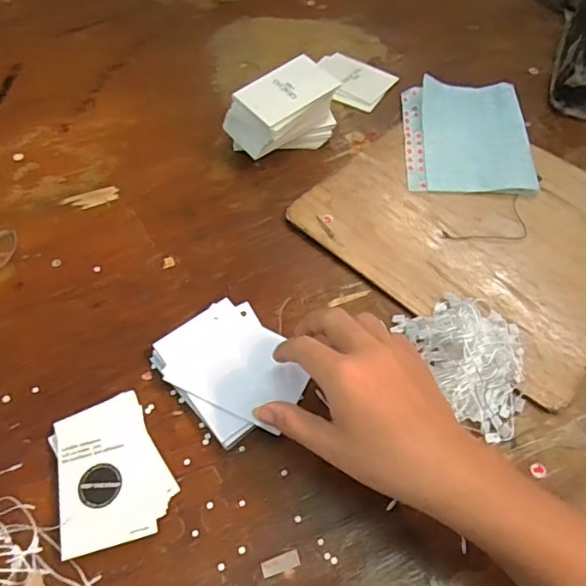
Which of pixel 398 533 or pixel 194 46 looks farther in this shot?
pixel 194 46

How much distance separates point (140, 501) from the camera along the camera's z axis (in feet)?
1.15

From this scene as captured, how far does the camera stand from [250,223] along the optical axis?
0.49 m

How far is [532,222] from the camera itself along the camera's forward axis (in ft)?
1.58

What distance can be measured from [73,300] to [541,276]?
1.342 feet

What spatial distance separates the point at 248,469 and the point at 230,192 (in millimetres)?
269

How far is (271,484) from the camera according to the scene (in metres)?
0.36

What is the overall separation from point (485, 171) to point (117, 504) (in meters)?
0.44

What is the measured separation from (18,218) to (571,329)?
1.672 feet

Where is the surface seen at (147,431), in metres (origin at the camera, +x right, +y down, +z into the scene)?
(-0.108, 0.103, 0.383)

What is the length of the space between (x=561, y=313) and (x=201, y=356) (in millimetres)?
295

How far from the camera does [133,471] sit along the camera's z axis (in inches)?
14.30

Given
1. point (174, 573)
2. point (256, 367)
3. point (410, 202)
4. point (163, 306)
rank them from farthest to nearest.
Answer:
point (410, 202), point (163, 306), point (256, 367), point (174, 573)

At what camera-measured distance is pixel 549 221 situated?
481 millimetres

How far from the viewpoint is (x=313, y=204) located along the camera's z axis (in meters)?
0.50

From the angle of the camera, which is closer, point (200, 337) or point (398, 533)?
point (398, 533)

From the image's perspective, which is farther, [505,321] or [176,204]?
[176,204]

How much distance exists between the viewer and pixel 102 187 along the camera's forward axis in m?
0.53

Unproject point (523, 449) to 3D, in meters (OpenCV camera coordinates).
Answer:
(0.167, 0.113, 0.374)

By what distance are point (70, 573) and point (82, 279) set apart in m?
0.24

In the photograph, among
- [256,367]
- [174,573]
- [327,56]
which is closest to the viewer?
[174,573]

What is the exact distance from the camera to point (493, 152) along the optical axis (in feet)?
1.72

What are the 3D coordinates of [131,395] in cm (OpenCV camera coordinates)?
(-12.5, 7.9, 40.1)
